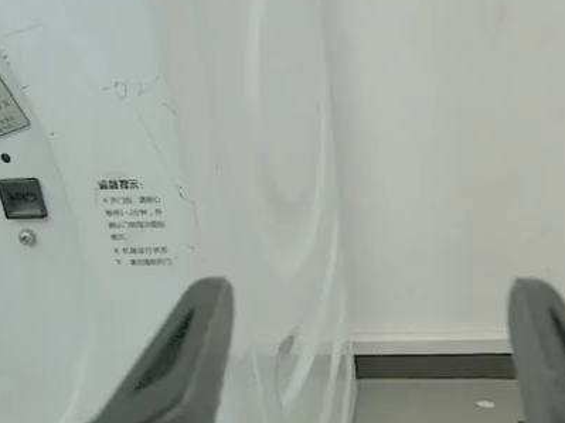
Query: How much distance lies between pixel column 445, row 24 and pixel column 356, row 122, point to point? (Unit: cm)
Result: 15.2
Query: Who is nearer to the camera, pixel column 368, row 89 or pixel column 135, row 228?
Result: pixel column 135, row 228
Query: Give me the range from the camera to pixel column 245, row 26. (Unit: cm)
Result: 45.4
